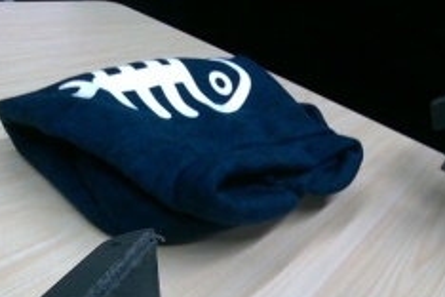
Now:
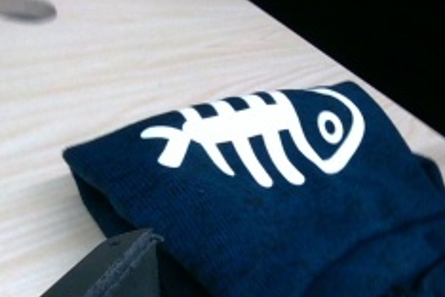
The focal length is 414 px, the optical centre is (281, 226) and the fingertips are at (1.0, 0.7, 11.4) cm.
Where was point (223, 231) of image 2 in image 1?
[124, 129]
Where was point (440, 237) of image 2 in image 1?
[316, 147]
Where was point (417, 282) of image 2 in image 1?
[296, 174]
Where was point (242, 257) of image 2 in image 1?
[141, 143]
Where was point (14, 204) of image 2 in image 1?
out of view
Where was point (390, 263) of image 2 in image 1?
[265, 152]
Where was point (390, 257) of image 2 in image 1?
[266, 150]
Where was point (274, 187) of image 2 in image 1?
[173, 118]
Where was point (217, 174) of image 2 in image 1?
[122, 106]
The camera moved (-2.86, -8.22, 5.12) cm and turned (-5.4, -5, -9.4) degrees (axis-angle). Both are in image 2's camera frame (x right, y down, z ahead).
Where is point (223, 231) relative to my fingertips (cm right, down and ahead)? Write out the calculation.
Same point in image 1: (124, 129)
Lens distortion: small
Without the rotation = (124, 129) rotated by (5.4, 5, 9.4) degrees = (181, 68)
Shift in y = 68 - 231 = -163 px
Pixels from centre = 68 - 226 = -158 px
Depth = (focal length × move down - pixels from centre × move ahead) / shift = (414 × (-8.22) - (-158) × 5.12) / (-163) = (-3403.08 - (-808.96)) / (-163) = -2594.12 / (-163) = 15.9 cm
Right of the camera = (x - centre x) × depth / focal length = (223 - 281) × 15.9 / 414 = -2.2 cm
Down from the camera = (y - centre y) × depth / focal length = (231 - 226) × 15.9 / 414 = 0.2 cm
From the fingertips = (right, down, depth) - fingertips = (-2.2, 0.2, 15.9) - (1.0, 0.7, 11.4) = (-3.2, -0.5, 4.5) cm
Is that point where the fingertips would close? no
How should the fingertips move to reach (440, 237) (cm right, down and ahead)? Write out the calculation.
Same point in image 1: (316, 147)
Lens distortion: small
Without the rotation = (316, 147) rotated by (5.4, 5, 9.4) degrees = (370, 115)
Shift in y = 115 - 237 = -122 px
Pixels from centre = 115 - 226 = -111 px
Depth = (focal length × move down - pixels from centre × move ahead) / shift = (414 × (-8.22) - (-111) × 5.12) / (-122) = (-3403.08 - (-568.32)) / (-122) = -2834.76 / (-122) = 23.2 cm
Right of the camera = (x - centre x) × depth / focal length = (440 - 281) × 23.2 / 414 = 8.9 cm
Down from the camera = (y - centre y) × depth / focal length = (237 - 226) × 23.2 / 414 = 0.6 cm
From the fingertips = (right, down, depth) - fingertips = (8.9, 0.6, 23.2) - (1.0, 0.7, 11.4) = (7.9, -0.1, 11.8) cm
Is that point where the fingertips would close? no
